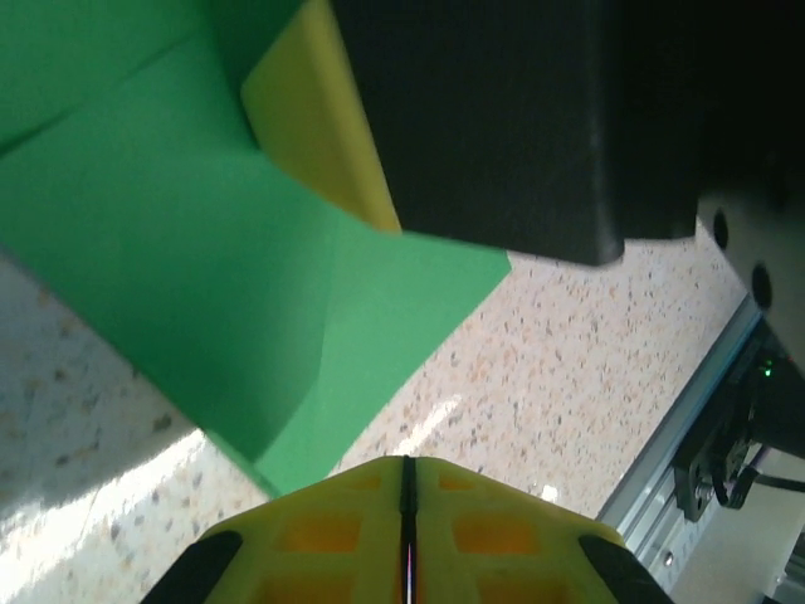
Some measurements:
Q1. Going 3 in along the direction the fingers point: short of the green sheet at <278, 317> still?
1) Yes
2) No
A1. 2

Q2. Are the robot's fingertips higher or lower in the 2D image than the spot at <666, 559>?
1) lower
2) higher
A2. 2

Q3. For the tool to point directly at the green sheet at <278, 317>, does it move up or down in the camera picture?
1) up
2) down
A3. 1

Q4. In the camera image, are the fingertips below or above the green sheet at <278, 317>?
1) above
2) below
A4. 2

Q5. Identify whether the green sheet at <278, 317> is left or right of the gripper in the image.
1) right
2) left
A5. 2

